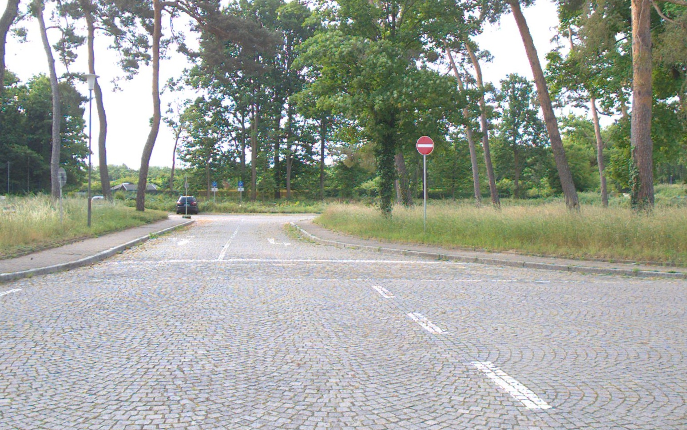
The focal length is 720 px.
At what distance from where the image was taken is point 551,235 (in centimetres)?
1957

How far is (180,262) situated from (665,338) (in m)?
11.4

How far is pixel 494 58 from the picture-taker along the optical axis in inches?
2300

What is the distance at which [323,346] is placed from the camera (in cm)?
741

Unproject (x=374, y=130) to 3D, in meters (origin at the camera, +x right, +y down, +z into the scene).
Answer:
(1.16, -3.05, 27.07)

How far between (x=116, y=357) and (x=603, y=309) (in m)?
6.70

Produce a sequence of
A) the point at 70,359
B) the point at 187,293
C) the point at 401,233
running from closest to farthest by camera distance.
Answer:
the point at 70,359 < the point at 187,293 < the point at 401,233

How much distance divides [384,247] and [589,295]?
1075 centimetres

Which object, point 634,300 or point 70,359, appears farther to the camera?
point 634,300

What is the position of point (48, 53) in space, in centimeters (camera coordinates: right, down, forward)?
(-1368, -714, 3281)

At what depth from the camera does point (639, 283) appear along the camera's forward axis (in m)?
13.5

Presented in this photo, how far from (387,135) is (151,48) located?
26613mm

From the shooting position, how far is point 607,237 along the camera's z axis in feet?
61.2

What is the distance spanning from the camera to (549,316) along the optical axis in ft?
31.0

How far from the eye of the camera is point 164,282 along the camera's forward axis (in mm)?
12521

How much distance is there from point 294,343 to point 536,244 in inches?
521

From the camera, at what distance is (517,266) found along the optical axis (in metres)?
17.3

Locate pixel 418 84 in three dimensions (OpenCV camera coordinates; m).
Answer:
(2.64, -4.39, 25.29)

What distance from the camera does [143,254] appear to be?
767 inches

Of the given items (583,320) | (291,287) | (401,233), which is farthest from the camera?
(401,233)

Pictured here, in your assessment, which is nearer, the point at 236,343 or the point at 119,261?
the point at 236,343

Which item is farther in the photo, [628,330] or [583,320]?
[583,320]

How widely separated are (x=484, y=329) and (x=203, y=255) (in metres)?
11.8
